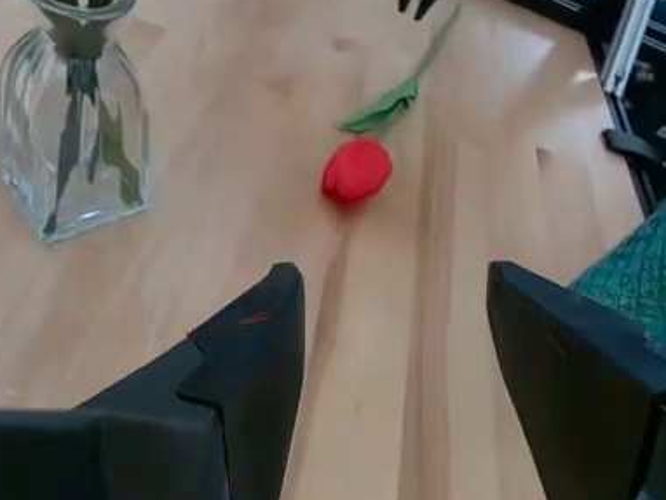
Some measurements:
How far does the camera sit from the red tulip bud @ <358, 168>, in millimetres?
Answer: Depth: 313 mm.
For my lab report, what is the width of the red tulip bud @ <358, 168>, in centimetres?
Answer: The red tulip bud @ <358, 168>: about 3.3 cm.
